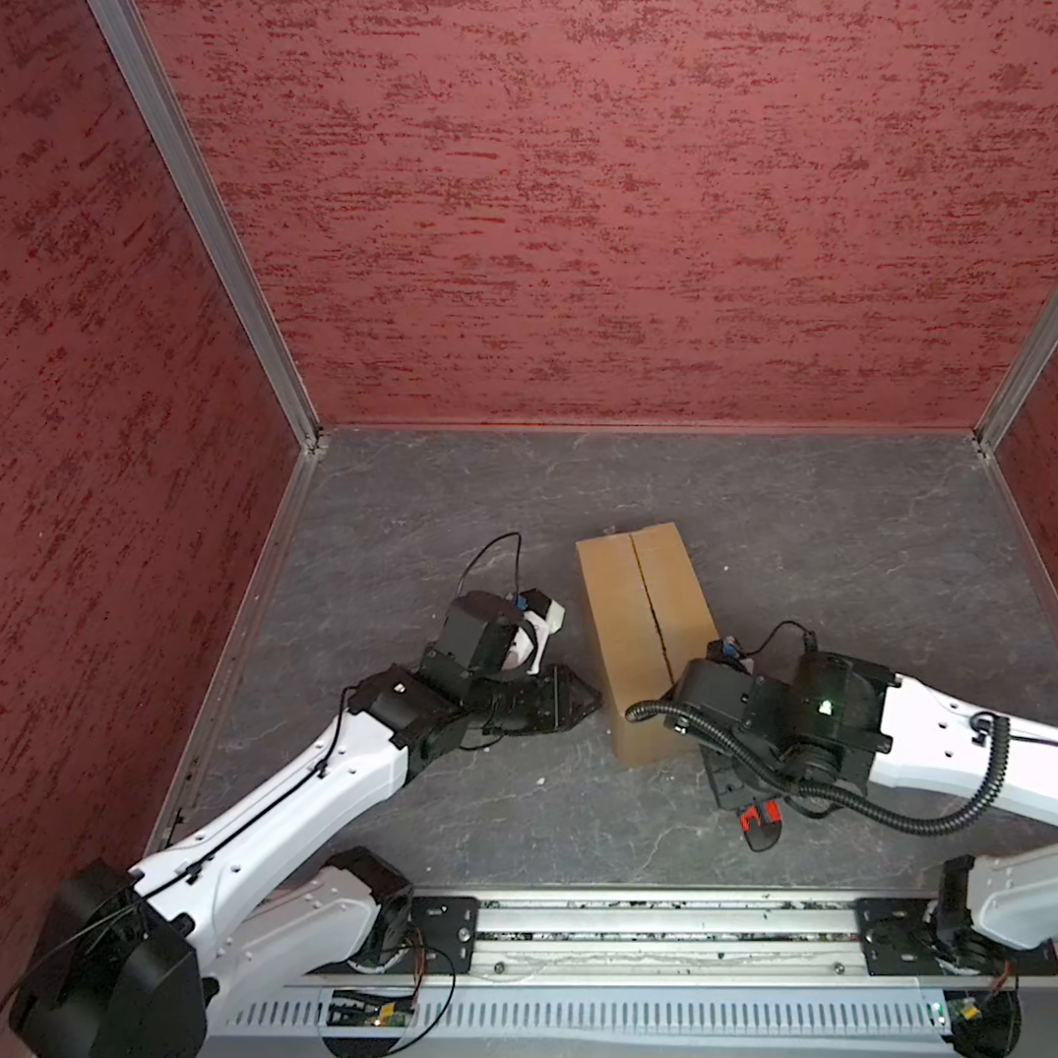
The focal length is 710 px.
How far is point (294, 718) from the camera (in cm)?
90.9
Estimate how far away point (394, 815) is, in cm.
83.8
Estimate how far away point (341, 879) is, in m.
0.64
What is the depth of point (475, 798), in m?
0.85
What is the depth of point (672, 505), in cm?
113.4
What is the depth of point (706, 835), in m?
0.83
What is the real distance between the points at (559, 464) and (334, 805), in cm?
74.9
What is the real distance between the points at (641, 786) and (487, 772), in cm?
18.8
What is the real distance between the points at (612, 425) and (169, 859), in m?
0.94
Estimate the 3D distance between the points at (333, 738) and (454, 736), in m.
0.10
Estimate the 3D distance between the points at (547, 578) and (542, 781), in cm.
30.8
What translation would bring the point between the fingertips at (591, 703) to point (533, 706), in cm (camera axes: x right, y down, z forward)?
-5.3, -2.4, -9.2
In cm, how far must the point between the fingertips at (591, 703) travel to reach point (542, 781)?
14.6
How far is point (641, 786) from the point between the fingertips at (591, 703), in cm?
14.7
